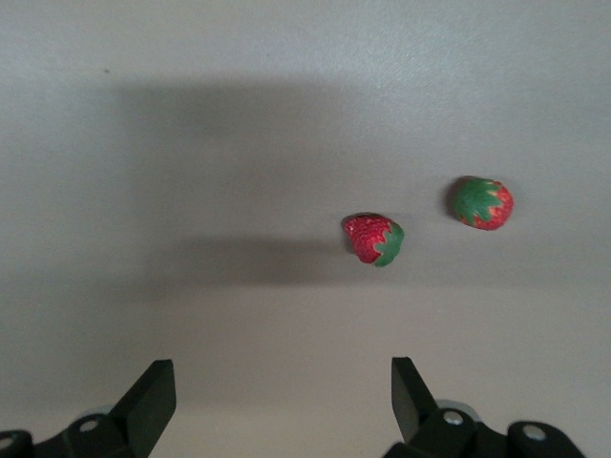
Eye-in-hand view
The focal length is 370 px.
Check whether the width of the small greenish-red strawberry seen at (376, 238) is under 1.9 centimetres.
no
